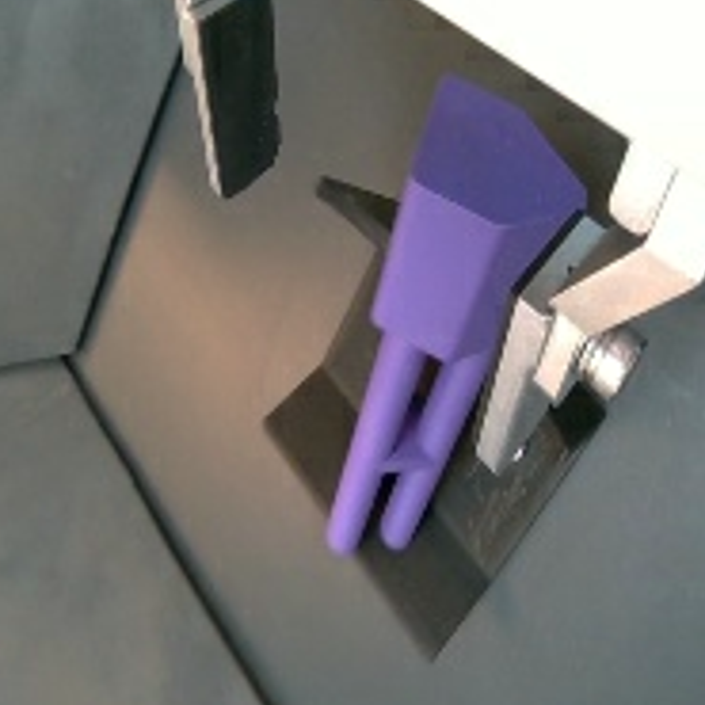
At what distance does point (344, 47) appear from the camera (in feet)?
1.026

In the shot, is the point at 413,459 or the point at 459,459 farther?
the point at 459,459

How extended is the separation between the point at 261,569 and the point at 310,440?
9.3cm

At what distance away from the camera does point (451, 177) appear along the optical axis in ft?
0.532

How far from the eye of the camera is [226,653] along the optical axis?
356mm

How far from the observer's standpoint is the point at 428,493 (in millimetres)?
249

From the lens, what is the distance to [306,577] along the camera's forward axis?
338 millimetres

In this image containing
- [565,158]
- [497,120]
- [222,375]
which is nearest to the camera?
[497,120]

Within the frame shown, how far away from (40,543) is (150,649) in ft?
0.321

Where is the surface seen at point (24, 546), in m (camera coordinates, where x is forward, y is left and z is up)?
(0.383, 0.219, -0.098)

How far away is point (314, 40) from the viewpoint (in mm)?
322

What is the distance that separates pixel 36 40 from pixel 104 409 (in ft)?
0.610

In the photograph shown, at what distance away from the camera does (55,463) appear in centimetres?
40.8

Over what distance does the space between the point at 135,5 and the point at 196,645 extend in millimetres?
292

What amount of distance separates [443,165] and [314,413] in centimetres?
16.1

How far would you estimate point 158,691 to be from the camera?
0.348 m

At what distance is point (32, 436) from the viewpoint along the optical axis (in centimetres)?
41.7

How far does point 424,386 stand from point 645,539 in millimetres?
104

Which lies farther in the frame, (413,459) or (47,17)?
(47,17)

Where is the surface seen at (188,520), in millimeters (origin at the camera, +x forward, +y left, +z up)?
(385, 108, -83)

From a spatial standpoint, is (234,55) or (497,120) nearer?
(234,55)

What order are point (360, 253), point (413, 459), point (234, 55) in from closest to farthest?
point (234, 55)
point (413, 459)
point (360, 253)

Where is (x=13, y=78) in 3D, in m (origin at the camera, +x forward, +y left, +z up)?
(0.361, 0.207, 0.126)
